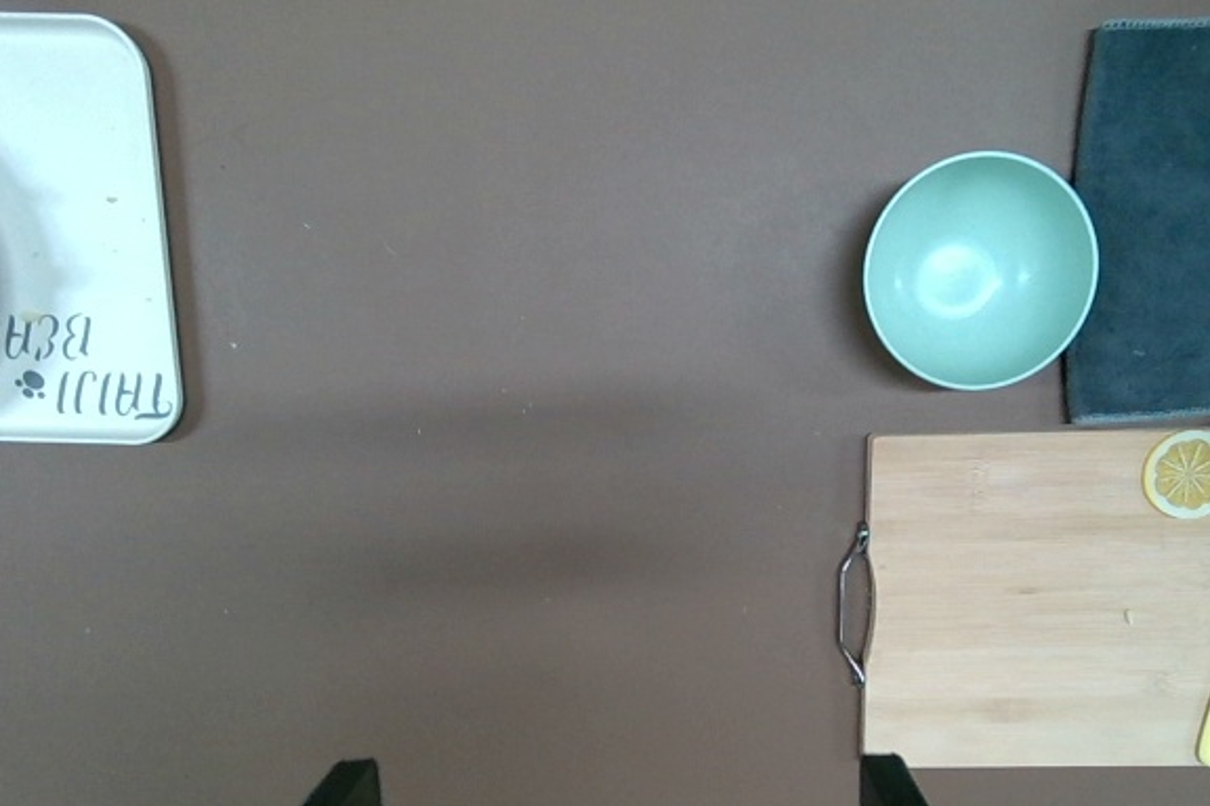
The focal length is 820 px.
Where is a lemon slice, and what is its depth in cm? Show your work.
Location: (1192, 473)
Edge pixels: (1190, 431), (1190, 517)
Apparent span = 517 − 431 = 86 px
Real span ≈ 5.7 cm
Depth = focal length × real span / apparent span = 820 × 5.7 / 86 = 54.3 cm
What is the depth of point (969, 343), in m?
0.500
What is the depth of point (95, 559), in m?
0.567
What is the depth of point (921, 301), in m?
0.506
